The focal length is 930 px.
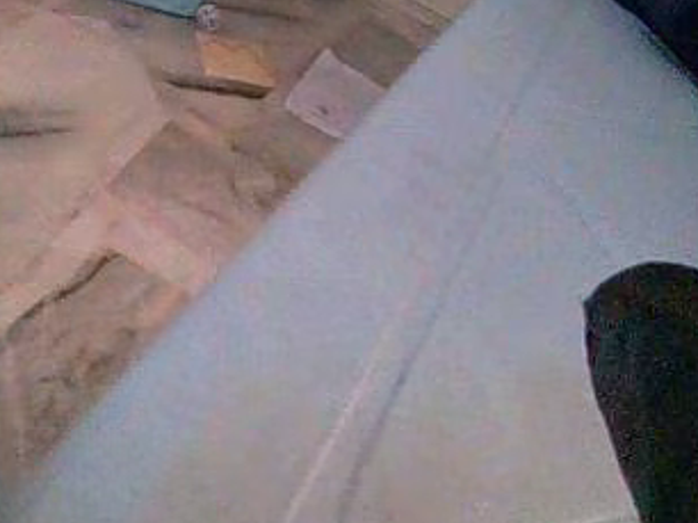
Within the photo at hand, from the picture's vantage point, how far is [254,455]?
12.2 centimetres

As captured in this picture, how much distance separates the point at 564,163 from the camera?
0.777ft

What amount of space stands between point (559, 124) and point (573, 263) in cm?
6.5

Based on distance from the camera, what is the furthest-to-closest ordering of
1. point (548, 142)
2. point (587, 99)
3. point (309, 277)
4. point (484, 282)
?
point (587, 99), point (548, 142), point (484, 282), point (309, 277)

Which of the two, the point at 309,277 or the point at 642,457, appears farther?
the point at 309,277

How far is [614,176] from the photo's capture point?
24.4cm

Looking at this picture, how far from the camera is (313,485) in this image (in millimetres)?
123

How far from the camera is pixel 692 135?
0.959ft

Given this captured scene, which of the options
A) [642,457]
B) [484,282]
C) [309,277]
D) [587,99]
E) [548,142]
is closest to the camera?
[642,457]

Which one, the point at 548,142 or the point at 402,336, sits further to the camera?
the point at 548,142

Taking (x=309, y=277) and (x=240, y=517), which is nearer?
(x=240, y=517)

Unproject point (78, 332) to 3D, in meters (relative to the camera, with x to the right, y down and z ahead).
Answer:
(-0.332, 0.088, 1.098)

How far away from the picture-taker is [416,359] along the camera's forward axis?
0.498 ft

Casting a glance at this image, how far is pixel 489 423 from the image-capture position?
0.489ft

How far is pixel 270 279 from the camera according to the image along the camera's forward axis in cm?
14.9

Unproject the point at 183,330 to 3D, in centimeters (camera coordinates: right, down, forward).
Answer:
(-2.4, 1.0, 13.2)

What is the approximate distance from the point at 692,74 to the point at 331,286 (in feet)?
0.760

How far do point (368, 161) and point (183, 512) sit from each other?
0.099m

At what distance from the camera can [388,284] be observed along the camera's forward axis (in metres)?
0.163

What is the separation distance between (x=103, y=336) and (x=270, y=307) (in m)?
1.014

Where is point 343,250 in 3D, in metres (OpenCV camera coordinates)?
(-0.001, -0.002, 0.164)

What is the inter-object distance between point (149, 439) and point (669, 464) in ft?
0.197

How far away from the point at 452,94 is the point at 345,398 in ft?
0.391
